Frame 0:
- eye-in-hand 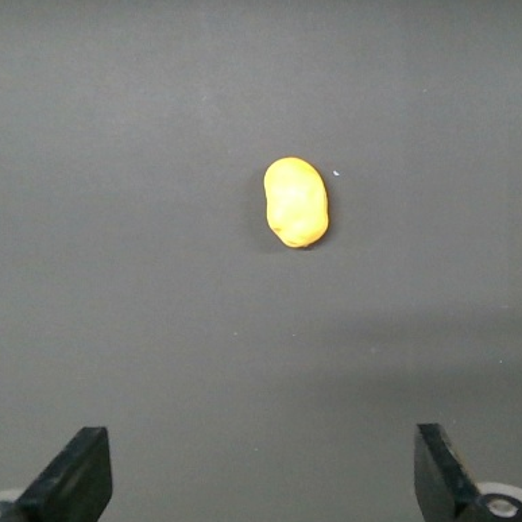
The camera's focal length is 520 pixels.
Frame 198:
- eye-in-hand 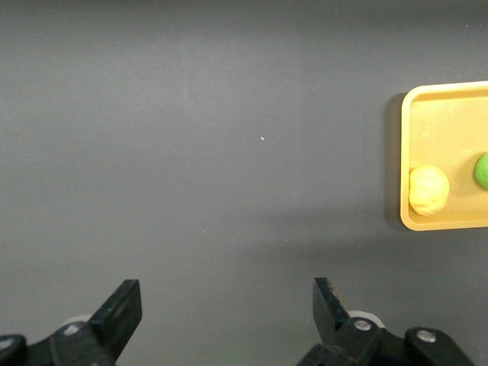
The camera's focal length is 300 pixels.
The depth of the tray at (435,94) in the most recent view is 52.8cm.
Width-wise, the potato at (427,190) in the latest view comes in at 6.7cm.
